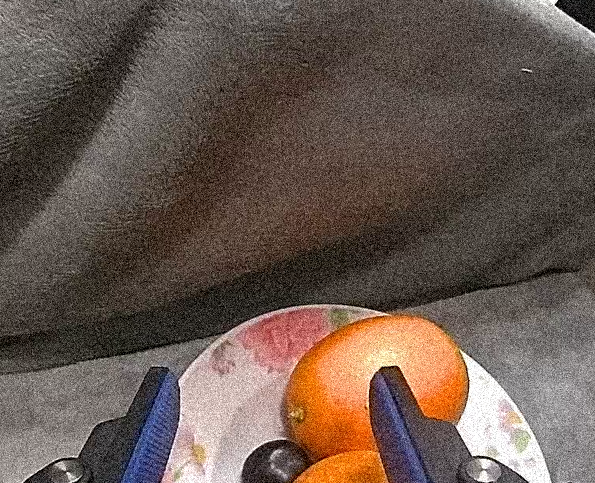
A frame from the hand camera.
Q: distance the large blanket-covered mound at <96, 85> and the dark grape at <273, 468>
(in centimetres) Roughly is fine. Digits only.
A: 15
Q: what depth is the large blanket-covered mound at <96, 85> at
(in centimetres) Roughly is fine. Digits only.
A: 12
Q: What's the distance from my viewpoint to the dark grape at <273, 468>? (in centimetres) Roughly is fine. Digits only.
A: 17
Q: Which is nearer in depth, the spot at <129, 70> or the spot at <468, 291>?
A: spot at <129, 70>
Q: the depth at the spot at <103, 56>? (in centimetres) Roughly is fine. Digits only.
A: 11
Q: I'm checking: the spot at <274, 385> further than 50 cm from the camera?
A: No
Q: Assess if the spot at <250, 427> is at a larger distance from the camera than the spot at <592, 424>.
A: No
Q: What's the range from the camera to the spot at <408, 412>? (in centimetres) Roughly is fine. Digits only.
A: 10
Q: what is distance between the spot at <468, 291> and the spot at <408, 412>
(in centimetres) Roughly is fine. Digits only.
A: 25
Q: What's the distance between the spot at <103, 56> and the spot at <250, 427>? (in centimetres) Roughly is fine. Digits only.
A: 15
